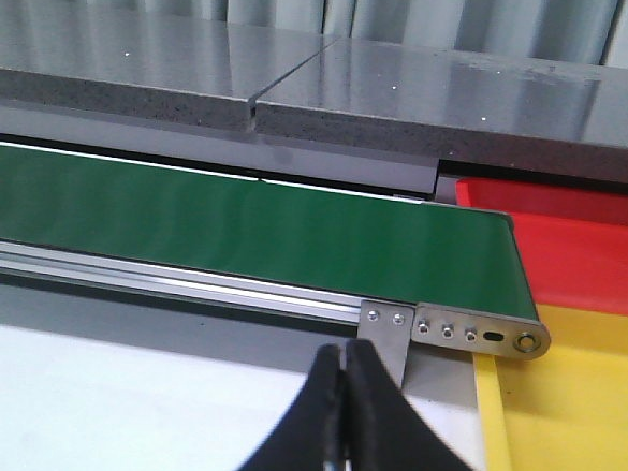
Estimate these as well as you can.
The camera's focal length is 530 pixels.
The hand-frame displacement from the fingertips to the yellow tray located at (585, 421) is 0.152 metres to the right, 0.156 metres down and 0.180 metres forward.
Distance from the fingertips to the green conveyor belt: 0.269 metres.
